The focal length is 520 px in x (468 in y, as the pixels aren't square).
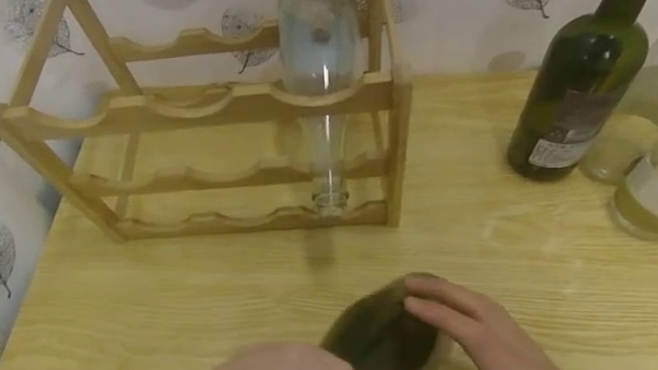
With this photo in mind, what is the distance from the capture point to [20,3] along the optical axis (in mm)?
570

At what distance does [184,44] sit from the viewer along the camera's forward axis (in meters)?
0.593

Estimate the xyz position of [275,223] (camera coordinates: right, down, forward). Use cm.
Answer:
(-6.0, 4.8, 56.3)

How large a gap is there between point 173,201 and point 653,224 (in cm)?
51.8

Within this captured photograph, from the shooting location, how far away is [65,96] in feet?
2.211

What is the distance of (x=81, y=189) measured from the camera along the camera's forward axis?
48.0cm

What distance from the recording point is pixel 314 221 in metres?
0.567

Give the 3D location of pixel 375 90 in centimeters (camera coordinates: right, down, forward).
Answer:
(3.2, -7.6, 38.3)

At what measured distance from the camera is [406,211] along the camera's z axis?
1.934 feet

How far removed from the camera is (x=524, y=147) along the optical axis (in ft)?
1.892

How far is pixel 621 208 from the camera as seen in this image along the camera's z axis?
541 mm

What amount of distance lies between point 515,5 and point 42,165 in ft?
1.738

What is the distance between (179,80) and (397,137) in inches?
23.82

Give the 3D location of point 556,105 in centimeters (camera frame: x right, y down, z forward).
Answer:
(20.8, -8.1, 50.1)

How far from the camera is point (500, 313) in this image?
1.212 feet
